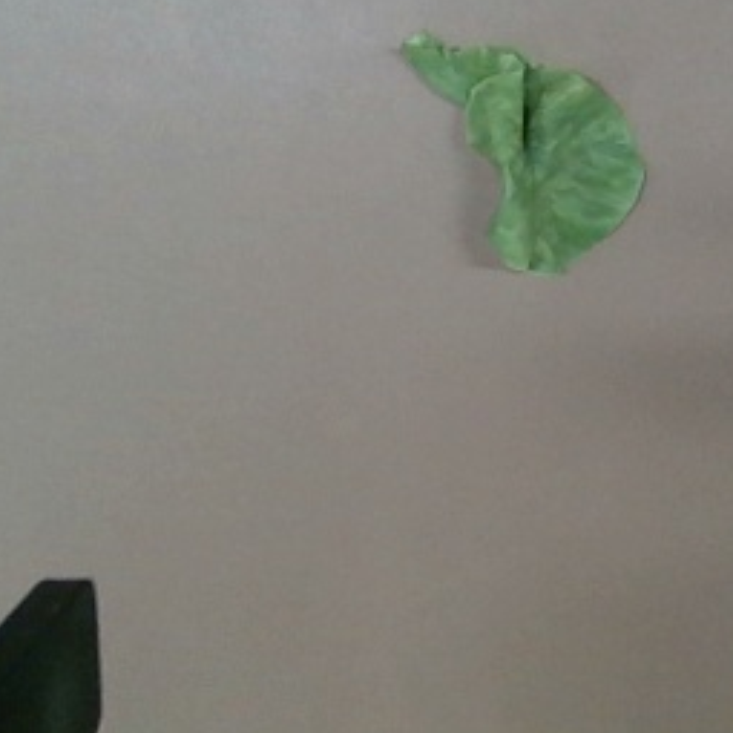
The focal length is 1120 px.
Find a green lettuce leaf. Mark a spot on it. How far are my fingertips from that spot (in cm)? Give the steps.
Where the fingertips would meet: pixel (427, 646), depth: about 16.4 cm
Green lettuce leaf: pixel (550, 127), depth: about 58.3 cm
Forward = object depth - fingertip depth = 58.3 - 16.4 = 41.9 cm
Right of the fingertips: about 3.8 cm
Down from the fingertips: about -11.3 cm
Total distance = sqrt(forward^2 + right^2 + down^2) = sqrt(41.9^2 + 3.8^2 + (-11.3)^2) = 43.6 cm
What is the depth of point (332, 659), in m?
0.640
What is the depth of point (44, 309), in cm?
61.2
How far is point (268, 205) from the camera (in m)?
0.601
